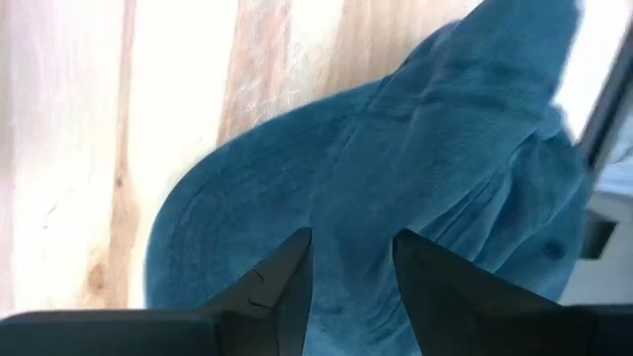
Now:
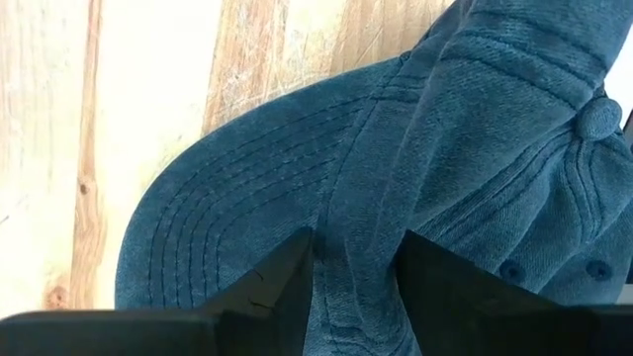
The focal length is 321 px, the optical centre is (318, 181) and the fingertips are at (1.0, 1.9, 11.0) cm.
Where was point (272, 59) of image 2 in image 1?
[278, 69]
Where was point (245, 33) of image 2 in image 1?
[255, 47]
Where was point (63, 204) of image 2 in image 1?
[102, 194]
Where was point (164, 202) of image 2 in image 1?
[183, 203]
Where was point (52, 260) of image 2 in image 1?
[94, 243]
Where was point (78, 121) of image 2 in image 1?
[114, 126]
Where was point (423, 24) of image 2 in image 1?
[406, 39]
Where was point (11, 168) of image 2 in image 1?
[58, 165]
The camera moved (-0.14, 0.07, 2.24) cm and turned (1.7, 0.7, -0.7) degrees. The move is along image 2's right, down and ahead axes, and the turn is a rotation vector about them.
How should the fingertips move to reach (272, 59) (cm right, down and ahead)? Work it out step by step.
Match in image 1: (278, 69)
Lens distortion: small
Corrected for the turn = (278, 69) rotated by (-1.7, -0.7, 0.7) degrees = (276, 79)
Disparity in y = 79 − 59 = 20 px
Pixels from centre = 79 − 181 = -102 px
Depth = (focal length × move down − pixels from centre × move ahead) ÷ disparity = (321 × 0.07 − (-102) × 2.24) ÷ 20 = (22.47 − (-228.48)) ÷ 20 = 250.95 ÷ 20 = 12.5 cm
Right of the camera = (x − centre x) × depth ÷ focal length = (272 − 318) × 12.5 ÷ 321 = -1.8 cm
Down from the camera = (y − centre y) × depth ÷ focal length = (59 − 181) × 12.5 ÷ 321 = -4.8 cm
Offset = (right, down, depth) − fingertips = (-1.8, -4.8, 12.5) − (1.0, 1.9, 11.0) = (-2.8, -6.7, 1.5) cm
If I closed now, would that point be between the fingertips? no
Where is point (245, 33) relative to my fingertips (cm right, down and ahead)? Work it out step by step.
Match in image 1: (255, 47)
Lens distortion: small
Corrected for the turn = (255, 47) rotated by (-1.7, -0.7, 0.7) degrees = (253, 57)
Disparity in y = 57 − 33 = 24 px
Pixels from centre = 57 − 181 = -124 px
Depth = (focal length × move down − pixels from centre × move ahead) ÷ disparity = (321 × 0.07 − (-124) × 2.24) ÷ 24 = (22.47 − (-277.76)) ÷ 24 = 300.23 ÷ 24 = 12.5 cm
Right of the camera = (x − centre x) × depth ÷ focal length = (245 − 318) × 12.5 ÷ 321 = -2.8 cm
Down from the camera = (y − centre y) × depth ÷ focal length = (33 − 181) × 12.5 ÷ 321 = -5.8 cm
Offset = (right, down, depth) − fingertips = (-2.8, -5.8, 12.5) − (1.0, 1.9, 11.0) = (-3.8, -7.7, 1.5) cm
If I closed now, would that point be between the fingertips? no
